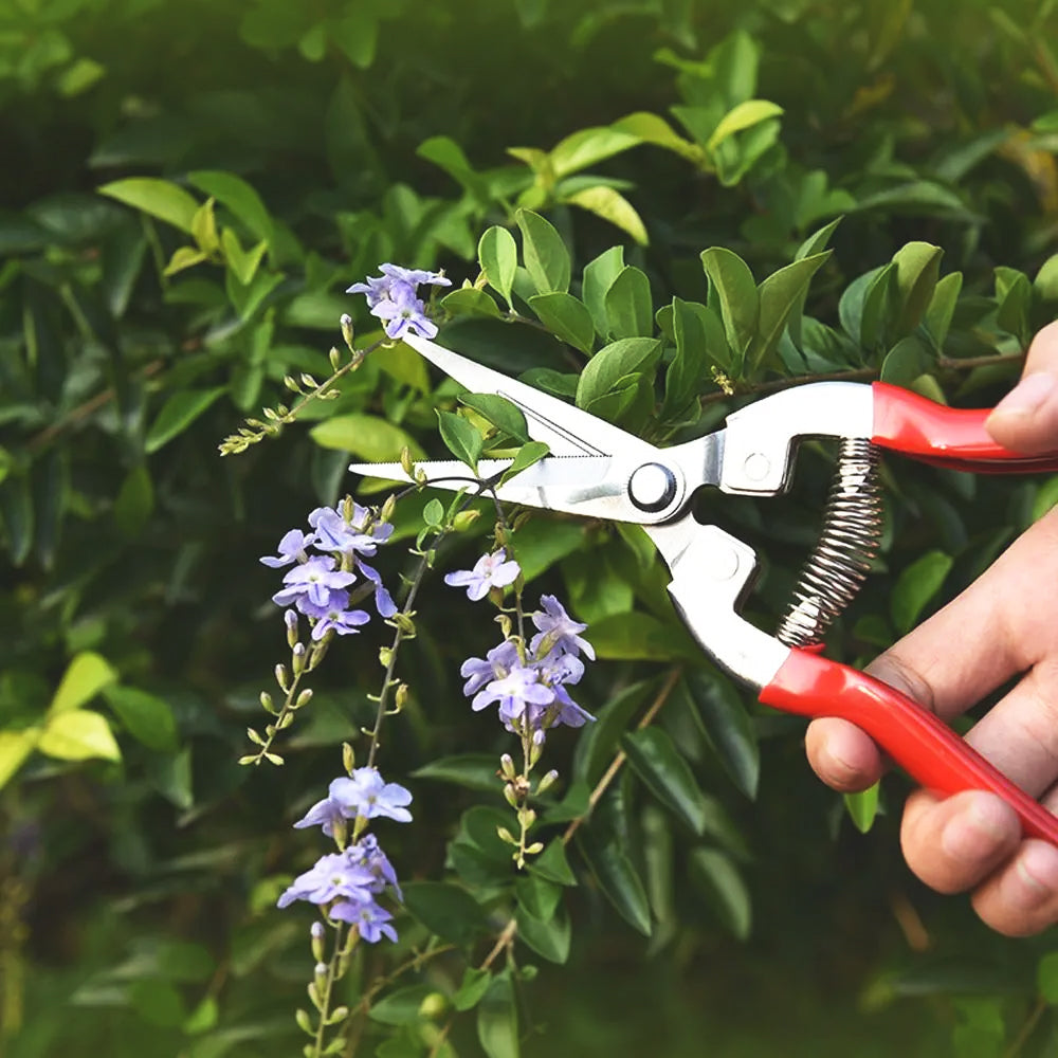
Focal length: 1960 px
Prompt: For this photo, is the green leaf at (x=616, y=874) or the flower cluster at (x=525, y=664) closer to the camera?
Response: The flower cluster

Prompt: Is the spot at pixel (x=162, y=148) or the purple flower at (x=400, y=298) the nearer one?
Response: The purple flower at (x=400, y=298)

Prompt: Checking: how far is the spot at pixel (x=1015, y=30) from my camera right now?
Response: 52.9 cm

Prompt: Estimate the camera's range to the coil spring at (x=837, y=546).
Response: 40.6 cm

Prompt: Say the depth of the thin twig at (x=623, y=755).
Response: 48.8 cm

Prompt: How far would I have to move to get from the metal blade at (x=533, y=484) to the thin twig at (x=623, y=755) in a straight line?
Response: 10.2 cm

